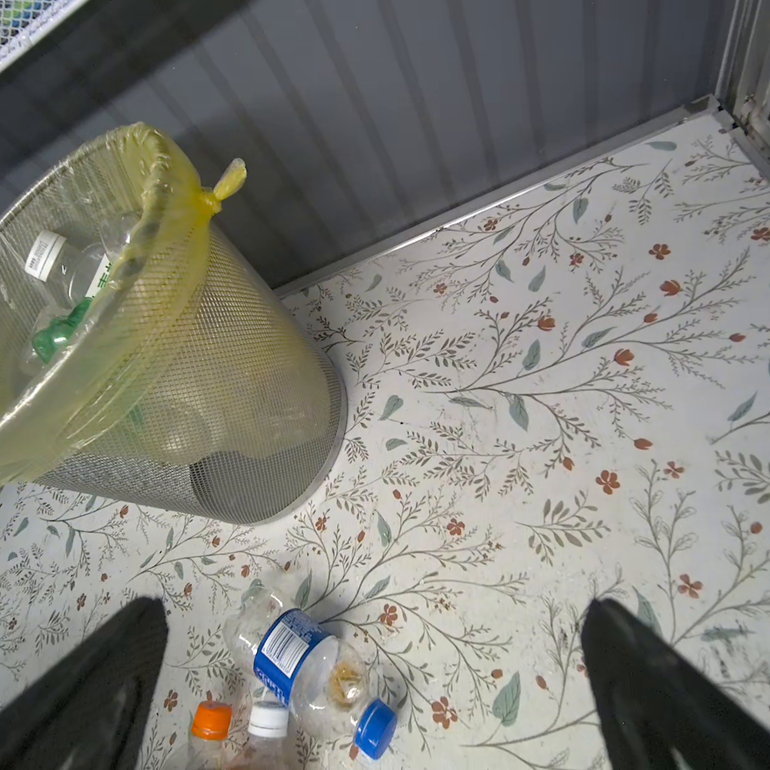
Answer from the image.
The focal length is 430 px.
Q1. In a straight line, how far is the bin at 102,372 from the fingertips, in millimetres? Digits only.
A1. 213

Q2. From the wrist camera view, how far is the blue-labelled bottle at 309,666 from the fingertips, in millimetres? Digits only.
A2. 283

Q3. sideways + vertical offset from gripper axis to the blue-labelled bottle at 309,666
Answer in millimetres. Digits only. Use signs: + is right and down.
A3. -54, 241

